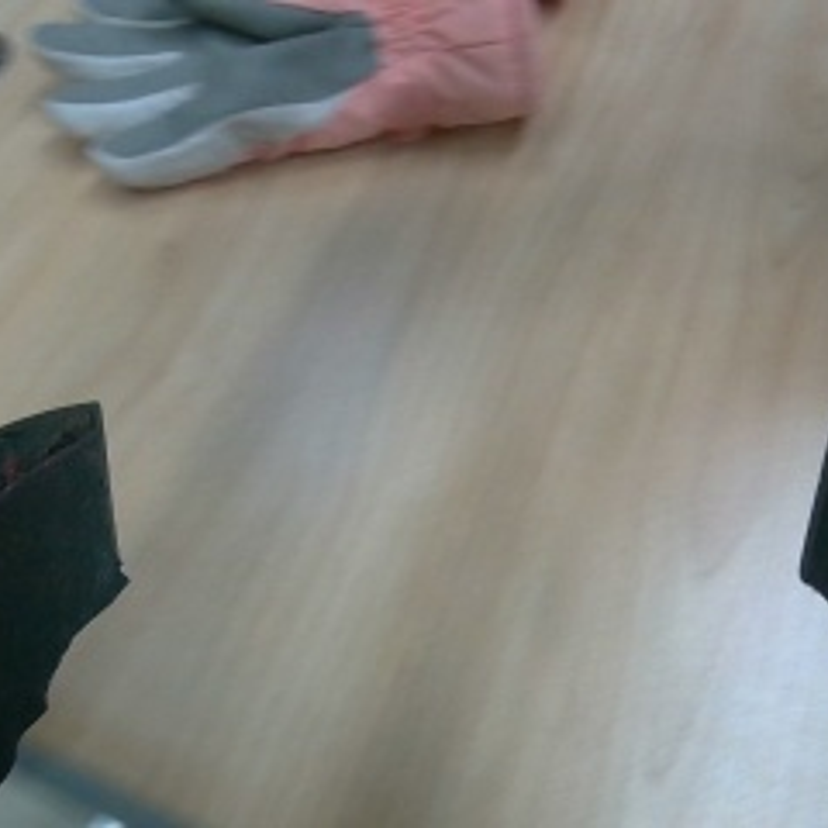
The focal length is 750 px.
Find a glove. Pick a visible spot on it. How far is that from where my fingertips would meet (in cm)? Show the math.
Where the fingertips would meet: pixel (453, 464), depth ≈ 11.4 cm
Glove: pixel (215, 84), depth ≈ 29.8 cm
Forward = object depth − fingertip depth = 29.8 − 11.4 = 18.4 cm
Right of the fingertips ≈ -7.9 cm
Down from the fingertips ≈ -14.0 cm
Total distance = √(forward² + right² + down²) = √(18.4² + (-7.9)² + (-14.0)²) = 24.4 cm
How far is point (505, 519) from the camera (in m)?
0.235
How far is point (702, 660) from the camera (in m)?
0.211
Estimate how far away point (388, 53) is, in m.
0.293
